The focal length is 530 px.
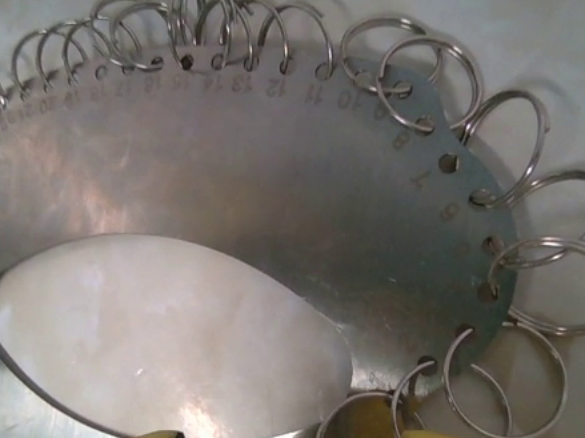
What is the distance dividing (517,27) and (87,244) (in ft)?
0.398

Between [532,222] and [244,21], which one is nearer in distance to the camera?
[532,222]

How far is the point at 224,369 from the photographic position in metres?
0.123

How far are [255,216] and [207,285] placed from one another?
2.1 centimetres

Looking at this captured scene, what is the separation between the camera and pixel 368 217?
118 mm

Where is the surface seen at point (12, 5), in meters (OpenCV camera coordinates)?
(-0.096, -0.073, 0.183)

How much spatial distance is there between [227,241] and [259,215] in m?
0.011

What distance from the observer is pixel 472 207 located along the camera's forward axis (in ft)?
0.361

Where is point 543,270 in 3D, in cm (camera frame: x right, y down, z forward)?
(4.9, 1.0, 10.2)

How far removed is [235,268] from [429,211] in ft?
0.157

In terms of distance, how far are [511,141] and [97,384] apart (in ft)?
0.383

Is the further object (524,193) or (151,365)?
(151,365)

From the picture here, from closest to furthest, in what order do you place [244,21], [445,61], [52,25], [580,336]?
[580,336], [445,61], [244,21], [52,25]

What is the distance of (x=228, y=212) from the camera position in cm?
13.2

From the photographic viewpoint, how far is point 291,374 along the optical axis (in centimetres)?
11.6

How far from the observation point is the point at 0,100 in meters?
0.172

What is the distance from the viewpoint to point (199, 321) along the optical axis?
12.8cm

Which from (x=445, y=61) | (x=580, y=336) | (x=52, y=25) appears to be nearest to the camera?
(x=580, y=336)

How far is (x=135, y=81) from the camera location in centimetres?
15.2

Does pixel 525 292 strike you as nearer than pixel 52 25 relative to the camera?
Yes

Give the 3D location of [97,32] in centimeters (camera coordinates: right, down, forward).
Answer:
(-5.9, -5.6, 16.1)

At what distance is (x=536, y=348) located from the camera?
0.100 m
